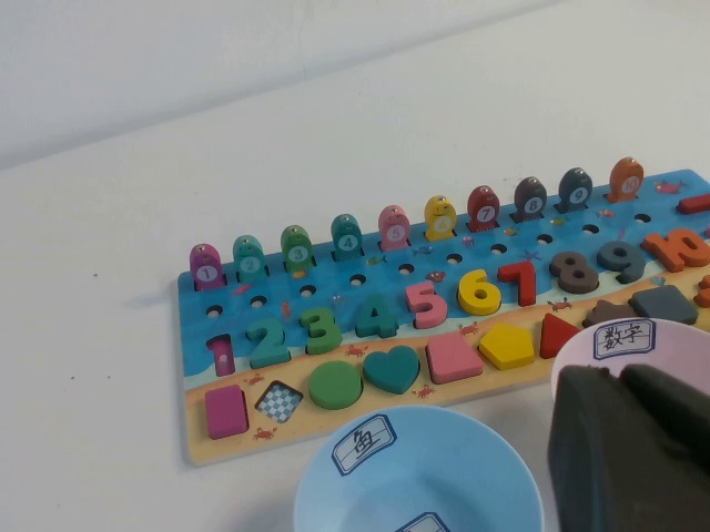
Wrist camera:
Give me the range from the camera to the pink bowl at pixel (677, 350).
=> In camera coordinates, the pink bowl at pixel (677, 350) has a depth of 16.0 inches.
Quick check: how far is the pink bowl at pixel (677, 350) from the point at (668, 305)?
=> A straight line from the pink bowl at pixel (677, 350) to the point at (668, 305) would be 2.5 inches long.
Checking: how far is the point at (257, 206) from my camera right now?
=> Seen from the camera, the point at (257, 206) lies at a depth of 24.0 inches.
